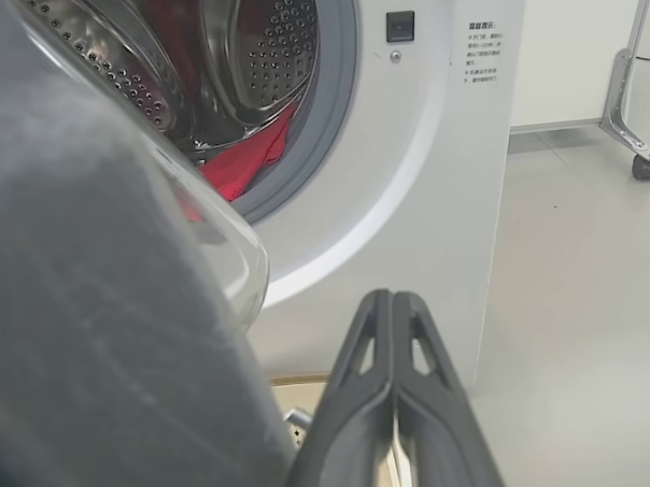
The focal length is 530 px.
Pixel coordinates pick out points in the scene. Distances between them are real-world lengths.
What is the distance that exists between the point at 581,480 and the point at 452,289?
263 millimetres

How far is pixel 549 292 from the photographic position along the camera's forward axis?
778mm

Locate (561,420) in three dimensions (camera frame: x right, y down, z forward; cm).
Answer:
(28.4, 21.5, 60.2)

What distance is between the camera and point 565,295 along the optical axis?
77.1cm

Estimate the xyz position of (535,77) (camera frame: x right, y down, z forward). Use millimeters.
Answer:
(424, -336, 1019)

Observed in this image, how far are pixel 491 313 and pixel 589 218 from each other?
0.326 metres

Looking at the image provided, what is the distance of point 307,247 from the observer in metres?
0.474

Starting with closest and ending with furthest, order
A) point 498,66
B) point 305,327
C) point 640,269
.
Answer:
point 498,66
point 305,327
point 640,269

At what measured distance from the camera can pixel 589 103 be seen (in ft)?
3.528

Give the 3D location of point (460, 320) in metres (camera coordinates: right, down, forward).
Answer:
(0.143, 0.082, 0.545)

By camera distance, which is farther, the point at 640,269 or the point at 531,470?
the point at 640,269

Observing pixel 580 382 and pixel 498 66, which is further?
pixel 580 382

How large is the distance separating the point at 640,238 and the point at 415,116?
2.174ft

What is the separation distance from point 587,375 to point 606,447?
0.106 m

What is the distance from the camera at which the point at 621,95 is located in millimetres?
1069

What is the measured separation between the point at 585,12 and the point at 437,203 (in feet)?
2.487

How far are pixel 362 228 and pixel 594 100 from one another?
86.7cm

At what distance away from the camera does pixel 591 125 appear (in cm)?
110.8

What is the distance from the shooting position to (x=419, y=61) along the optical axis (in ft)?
1.289

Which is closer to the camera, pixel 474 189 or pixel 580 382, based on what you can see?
pixel 474 189

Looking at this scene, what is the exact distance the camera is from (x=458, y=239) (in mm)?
480

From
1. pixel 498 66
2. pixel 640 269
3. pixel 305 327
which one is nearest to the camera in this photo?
pixel 498 66

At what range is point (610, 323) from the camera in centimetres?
71.7
